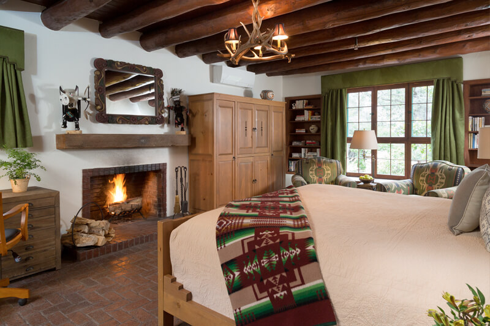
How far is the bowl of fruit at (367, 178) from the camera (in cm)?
480.5
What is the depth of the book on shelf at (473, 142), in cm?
503.5
